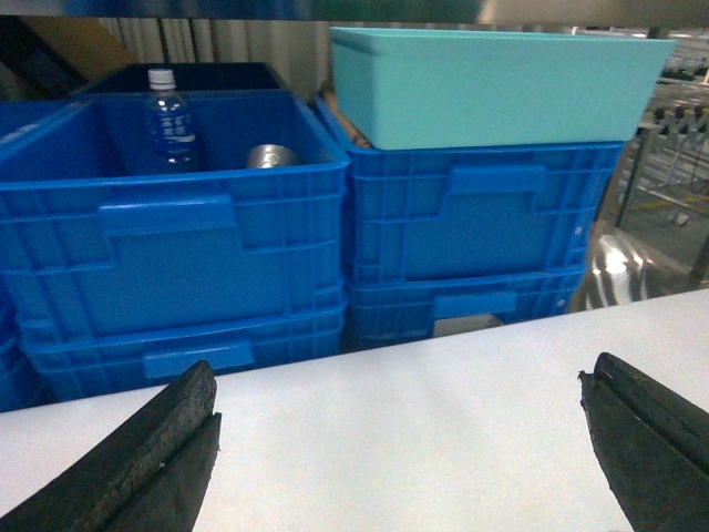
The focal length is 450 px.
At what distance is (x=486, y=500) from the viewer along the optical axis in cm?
34.0

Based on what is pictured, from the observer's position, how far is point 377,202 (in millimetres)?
468

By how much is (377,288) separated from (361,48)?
0.247 m

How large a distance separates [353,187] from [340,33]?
18.8 centimetres

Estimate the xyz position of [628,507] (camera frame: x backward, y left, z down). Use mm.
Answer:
(-92, -54, 47)

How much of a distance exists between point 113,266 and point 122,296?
0.032m

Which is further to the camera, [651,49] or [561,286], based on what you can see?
[561,286]

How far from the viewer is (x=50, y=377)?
430 mm

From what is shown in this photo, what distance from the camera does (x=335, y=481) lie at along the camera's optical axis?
1.167 ft

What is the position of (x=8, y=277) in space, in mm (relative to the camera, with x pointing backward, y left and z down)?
(-374, 300, 1)

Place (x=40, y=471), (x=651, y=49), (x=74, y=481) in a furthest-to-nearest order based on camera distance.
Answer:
1. (x=651, y=49)
2. (x=40, y=471)
3. (x=74, y=481)

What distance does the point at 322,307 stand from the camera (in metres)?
0.470

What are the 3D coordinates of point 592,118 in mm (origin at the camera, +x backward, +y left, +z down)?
(-467, -237, -166)

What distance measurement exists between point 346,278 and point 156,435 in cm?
44.4

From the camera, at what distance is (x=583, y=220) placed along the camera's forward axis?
0.541 metres

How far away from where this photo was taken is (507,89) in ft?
1.398

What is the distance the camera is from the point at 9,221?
0.346 metres

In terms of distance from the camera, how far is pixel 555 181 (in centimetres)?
50.0

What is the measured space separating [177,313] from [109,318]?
0.197ft

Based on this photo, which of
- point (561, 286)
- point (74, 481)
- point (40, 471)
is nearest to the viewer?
point (74, 481)

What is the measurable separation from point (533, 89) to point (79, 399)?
528 mm

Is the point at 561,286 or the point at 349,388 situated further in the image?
the point at 561,286
